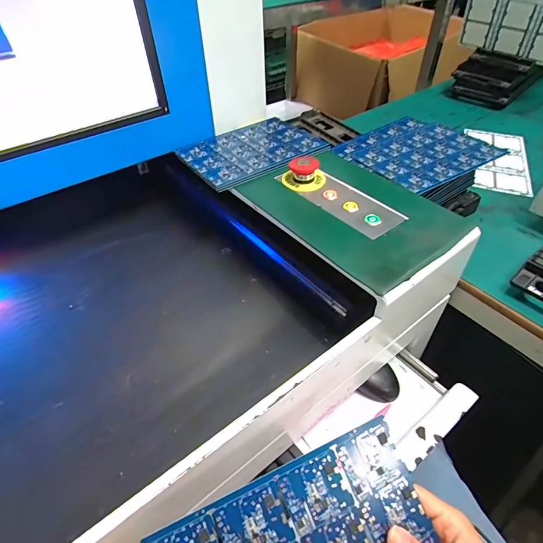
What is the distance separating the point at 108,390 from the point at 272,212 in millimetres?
272

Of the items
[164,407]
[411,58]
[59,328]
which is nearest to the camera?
[164,407]

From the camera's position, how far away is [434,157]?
0.524 m

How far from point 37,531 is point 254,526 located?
0.189 m

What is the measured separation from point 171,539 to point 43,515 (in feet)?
0.468

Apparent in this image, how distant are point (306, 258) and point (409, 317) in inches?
8.09

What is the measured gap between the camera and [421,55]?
3.347 feet

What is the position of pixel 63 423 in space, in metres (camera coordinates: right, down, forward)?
(-0.208, 0.152, 0.357)

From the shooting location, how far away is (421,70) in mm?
1042

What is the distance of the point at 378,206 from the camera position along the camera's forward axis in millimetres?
434

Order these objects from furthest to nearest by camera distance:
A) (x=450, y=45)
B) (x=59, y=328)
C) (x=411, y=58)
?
(x=411, y=58)
(x=450, y=45)
(x=59, y=328)

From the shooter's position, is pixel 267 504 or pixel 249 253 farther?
pixel 249 253

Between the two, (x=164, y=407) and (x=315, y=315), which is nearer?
(x=164, y=407)

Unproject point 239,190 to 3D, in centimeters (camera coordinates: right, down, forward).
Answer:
(-4.2, -10.6, 47.0)

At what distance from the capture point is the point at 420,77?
1.055m

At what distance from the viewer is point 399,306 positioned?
53.6 cm

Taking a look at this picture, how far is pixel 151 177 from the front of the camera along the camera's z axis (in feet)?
2.220

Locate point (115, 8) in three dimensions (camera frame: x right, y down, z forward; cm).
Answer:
(-19.6, -33.0, 44.8)

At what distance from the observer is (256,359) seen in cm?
40.5

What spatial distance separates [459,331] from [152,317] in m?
0.500

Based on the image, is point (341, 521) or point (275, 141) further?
point (275, 141)

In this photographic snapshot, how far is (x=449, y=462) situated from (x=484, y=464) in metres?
0.168

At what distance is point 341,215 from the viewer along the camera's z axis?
1.446ft
